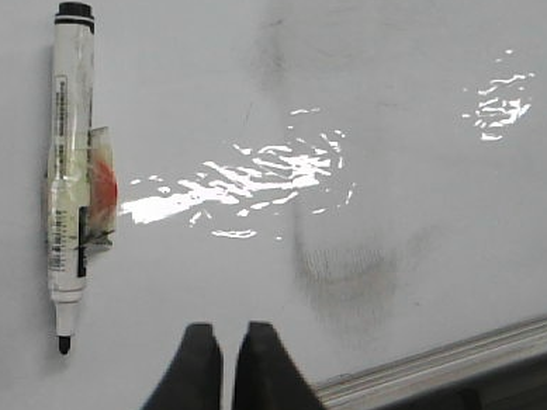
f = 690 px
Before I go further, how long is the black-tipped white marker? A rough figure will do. 5 inches
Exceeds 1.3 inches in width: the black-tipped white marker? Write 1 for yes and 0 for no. 0
